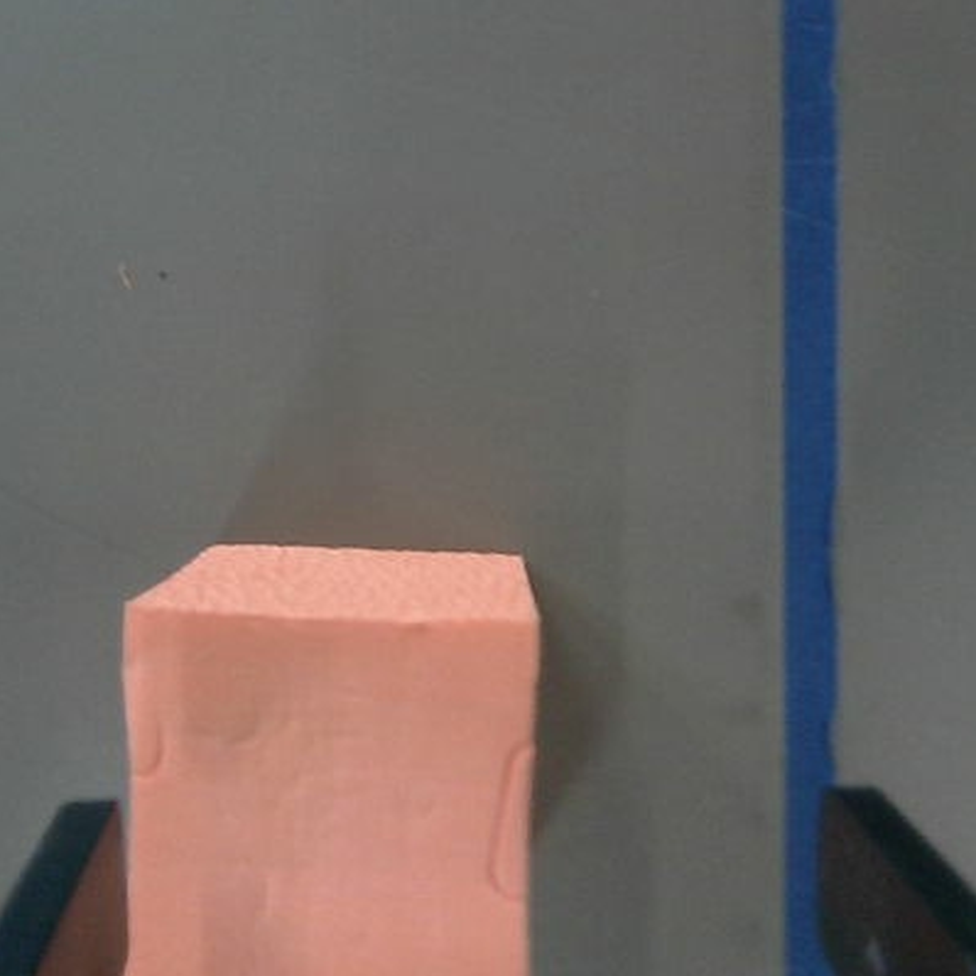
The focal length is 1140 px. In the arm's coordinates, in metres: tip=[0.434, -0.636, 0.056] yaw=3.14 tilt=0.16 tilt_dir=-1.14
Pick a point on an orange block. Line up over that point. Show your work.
Orange block: at (332, 702)
Spot straight below the gripper: (462, 820)
Error right in the image ≈ -0.017 m
Error up in the image ≈ 0.018 m
Image right, in the arm's axes = (cos(yaw), sin(yaw)) = (cos(3.14), sin(3.14)) = (-1.000, 0.002)
Image up, in the arm's axes = (-sin(yaw), cos(yaw)) = (-0.002, -1.000)
Move = error right × image right + error up × image up = -0.017 × (-1.000, 0.002) + 0.018 × (-0.002, -1.000) = (0.017, -0.018) m
New position = tip + move = (0.434, -0.636) + (0.017, -0.018) = (0.451, -0.654) m
Distance to move = √(0.017² + (-0.018)²) = 0.025 m
Lined up before moving (within 0.02 m)? 0.025 ≥ 0.02, so no
